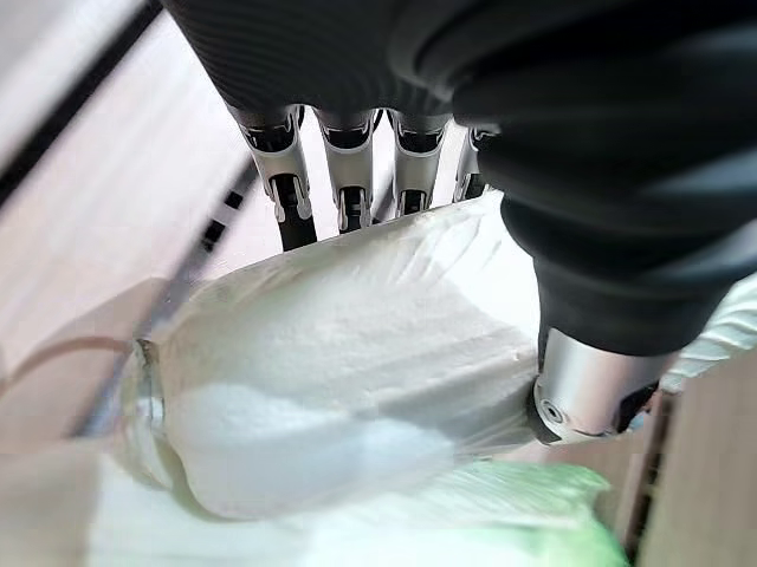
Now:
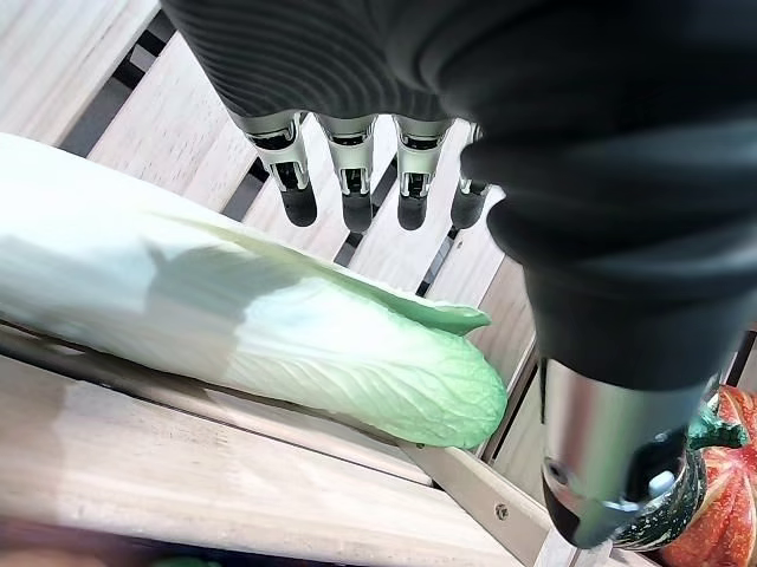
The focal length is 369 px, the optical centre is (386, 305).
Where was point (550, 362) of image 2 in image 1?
on the gripper
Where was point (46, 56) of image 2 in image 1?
[72, 261]
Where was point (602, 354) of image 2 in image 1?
on the gripper
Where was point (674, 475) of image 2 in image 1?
on the gripper
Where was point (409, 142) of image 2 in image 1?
on the gripper
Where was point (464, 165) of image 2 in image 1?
on the gripper
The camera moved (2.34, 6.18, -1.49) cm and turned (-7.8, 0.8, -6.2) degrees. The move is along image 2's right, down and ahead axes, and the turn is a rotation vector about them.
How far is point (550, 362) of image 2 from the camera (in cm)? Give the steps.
Match in image 1: it moves with the camera, so can't triangulate
Depth by eye ≈ 6.1 cm
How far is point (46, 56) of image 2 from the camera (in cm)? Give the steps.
Match in image 1: (72, 261)
Lens distortion: small
Corrected for the turn = (72, 261) rotated by (7.8, -0.8, 6.2) degrees = (62, 172)
Disparity in y = 172 − 56 = 116 px
Pixels from centre = 172 − 305 = -133 px
Depth = (focal length × move down − pixels from centre × move ahead) / disparity = (369 × 6.18 − (-133) × (-1.49)) / 116 = (2280.42 − 198.17) / 116 = 2082.25 / 116 = 18.0 cm
